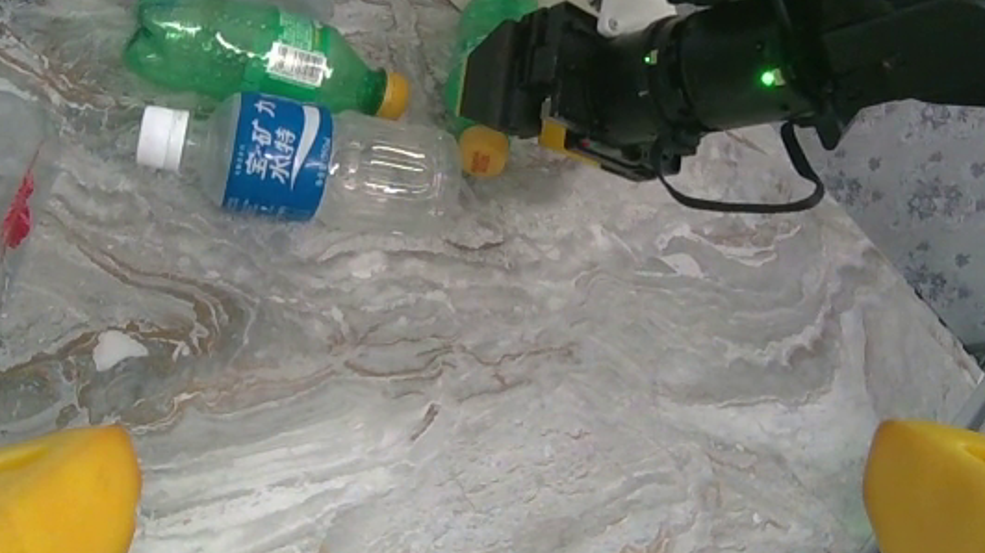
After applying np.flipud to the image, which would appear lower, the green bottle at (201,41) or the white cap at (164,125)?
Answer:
the green bottle
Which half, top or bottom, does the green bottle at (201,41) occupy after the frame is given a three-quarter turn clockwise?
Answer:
bottom
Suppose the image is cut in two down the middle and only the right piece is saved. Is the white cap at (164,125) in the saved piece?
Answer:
no
